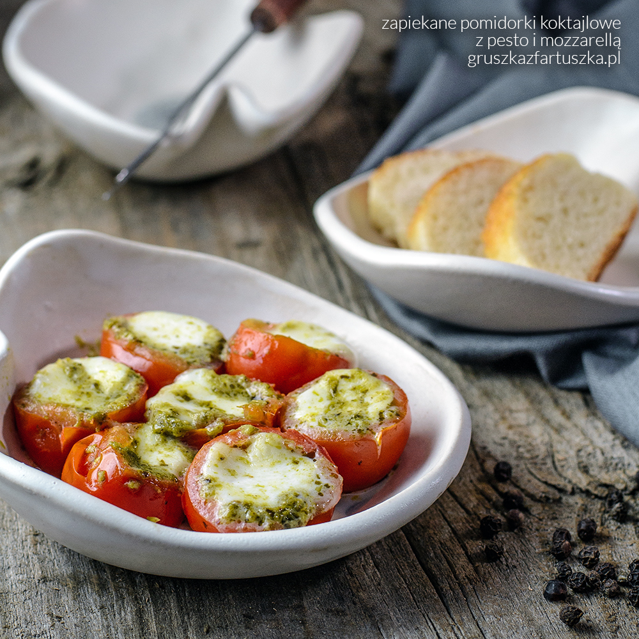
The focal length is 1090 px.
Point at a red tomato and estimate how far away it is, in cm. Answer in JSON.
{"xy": [246, 510], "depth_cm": 26.3}
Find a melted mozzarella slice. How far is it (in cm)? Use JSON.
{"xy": [266, 482], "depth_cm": 27.3}
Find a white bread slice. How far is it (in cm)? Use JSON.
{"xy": [408, 187], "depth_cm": 43.2}
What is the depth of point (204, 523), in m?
0.263
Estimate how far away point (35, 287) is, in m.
0.328
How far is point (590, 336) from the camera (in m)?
0.381
